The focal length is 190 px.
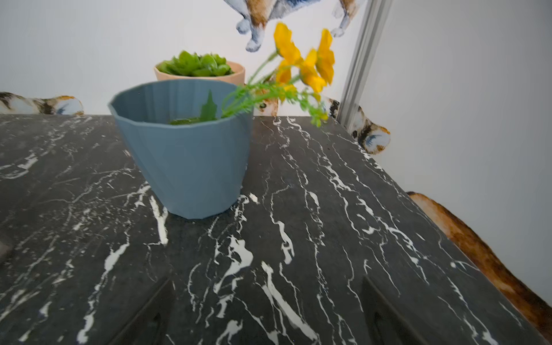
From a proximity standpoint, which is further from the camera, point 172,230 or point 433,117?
point 433,117

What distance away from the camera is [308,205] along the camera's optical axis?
0.27 m

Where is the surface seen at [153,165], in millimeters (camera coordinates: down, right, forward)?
(-8, -105, 178)

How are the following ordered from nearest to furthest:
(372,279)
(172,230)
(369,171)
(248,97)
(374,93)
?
(248,97), (372,279), (172,230), (369,171), (374,93)

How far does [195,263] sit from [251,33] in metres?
0.44

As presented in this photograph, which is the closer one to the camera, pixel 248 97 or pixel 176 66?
pixel 248 97

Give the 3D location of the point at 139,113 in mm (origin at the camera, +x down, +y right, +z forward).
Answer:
(-65, -147, 221)

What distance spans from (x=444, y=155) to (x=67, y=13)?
0.69 m

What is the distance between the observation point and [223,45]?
434 millimetres

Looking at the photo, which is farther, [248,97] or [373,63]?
[373,63]

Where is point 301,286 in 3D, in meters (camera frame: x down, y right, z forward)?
(0.102, 0.033, 0.189)

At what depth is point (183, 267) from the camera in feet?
0.64

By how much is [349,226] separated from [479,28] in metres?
0.27

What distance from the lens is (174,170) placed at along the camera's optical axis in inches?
7.00

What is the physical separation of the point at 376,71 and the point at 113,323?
51.9cm

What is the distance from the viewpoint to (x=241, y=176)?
0.24 m

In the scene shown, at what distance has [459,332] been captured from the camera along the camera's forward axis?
172mm

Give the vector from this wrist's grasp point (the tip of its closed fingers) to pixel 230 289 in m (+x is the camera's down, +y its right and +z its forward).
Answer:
(0.050, -0.036, 0.088)

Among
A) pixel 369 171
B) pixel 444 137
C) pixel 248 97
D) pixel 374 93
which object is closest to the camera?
pixel 248 97

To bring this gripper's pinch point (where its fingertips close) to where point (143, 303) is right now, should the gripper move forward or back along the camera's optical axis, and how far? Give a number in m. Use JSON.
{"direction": "back", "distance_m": 0.021}

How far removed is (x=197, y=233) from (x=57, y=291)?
0.12 meters

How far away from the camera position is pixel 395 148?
345mm

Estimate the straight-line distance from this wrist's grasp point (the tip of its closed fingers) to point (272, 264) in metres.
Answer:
0.12

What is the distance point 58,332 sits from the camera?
0.15 m

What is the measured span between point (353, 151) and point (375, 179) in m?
0.08

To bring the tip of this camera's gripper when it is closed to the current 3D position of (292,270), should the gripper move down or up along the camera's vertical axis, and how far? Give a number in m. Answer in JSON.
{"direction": "down", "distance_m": 0.042}

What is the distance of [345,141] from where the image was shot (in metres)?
0.42
